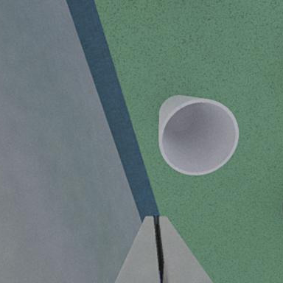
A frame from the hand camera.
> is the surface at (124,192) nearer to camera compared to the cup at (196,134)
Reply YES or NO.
NO
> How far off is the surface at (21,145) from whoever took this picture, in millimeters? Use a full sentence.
Measured from the camera, the surface at (21,145) is 395 mm away.
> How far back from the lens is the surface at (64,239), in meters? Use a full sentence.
The range from the camera to the surface at (64,239) is 0.449 m.
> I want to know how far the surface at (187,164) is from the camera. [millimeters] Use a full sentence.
The surface at (187,164) lies at roughly 238 mm from the camera.
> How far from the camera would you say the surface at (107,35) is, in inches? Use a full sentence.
The estimated depth of the surface at (107,35) from the camera is 11.1 in.
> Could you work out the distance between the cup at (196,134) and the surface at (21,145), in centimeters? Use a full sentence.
The actual distance between the cup at (196,134) and the surface at (21,145) is close to 29.5 cm.
